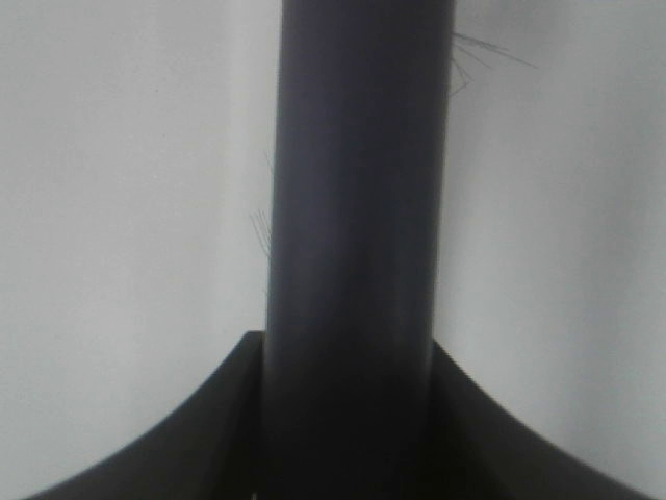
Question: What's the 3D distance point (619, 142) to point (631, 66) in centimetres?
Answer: Roughly 3.3 cm in a straight line.

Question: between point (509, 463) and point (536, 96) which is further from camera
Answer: I'd go with point (536, 96).

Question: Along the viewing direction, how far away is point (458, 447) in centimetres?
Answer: Roughly 7.4 cm from the viewpoint.

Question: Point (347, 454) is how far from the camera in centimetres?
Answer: The depth is 8.6 cm.

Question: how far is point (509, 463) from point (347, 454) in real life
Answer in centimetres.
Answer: 2.8 cm or so.

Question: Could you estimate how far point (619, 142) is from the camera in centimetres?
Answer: It's about 23.6 cm away.

